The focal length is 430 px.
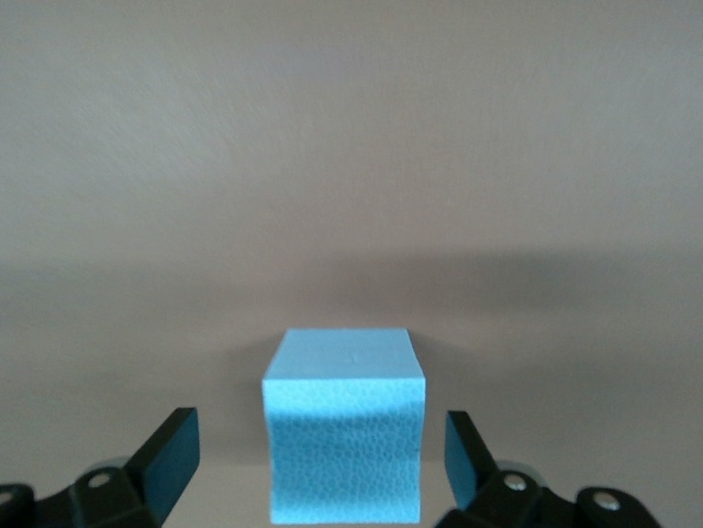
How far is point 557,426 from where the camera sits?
22.0 cm

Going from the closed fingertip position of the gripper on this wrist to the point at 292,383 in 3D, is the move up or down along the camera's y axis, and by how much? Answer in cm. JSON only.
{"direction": "up", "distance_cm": 1.9}

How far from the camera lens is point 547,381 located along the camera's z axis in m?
0.21

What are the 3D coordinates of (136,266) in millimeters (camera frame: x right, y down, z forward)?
(-106, 1, 206)

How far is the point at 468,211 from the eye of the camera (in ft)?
0.66

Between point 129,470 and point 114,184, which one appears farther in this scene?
point 114,184

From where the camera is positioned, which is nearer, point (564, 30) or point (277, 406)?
point (277, 406)

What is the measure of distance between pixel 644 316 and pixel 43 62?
12.18 inches

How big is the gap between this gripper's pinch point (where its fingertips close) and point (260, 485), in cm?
9.3

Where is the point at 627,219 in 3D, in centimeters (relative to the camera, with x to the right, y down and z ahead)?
(13.1, -2.2, 20.2)

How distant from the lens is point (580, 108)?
19.4 centimetres

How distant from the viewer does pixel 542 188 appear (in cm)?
20.0

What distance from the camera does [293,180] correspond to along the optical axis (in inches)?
7.86

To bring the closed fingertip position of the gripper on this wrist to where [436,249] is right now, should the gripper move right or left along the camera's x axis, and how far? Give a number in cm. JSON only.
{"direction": "right", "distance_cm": 5.0}

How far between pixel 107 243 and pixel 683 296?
11.19 inches

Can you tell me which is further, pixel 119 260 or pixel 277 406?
pixel 119 260

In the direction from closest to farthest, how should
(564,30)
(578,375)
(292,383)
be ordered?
(292,383)
(564,30)
(578,375)

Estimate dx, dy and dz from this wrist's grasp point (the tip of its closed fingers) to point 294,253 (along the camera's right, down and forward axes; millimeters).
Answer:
(-18, -66, 41)

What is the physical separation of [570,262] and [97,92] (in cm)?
23.7

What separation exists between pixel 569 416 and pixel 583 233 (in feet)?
0.31

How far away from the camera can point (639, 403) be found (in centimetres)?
21.7

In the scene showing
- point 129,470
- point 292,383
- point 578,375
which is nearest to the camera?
point 129,470

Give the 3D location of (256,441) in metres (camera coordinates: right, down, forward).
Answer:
(-0.051, 0.092, 0.221)

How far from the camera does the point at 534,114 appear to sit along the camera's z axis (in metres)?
0.20

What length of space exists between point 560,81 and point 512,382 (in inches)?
5.73

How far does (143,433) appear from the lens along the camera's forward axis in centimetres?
22.1

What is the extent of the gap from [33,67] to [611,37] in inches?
10.30
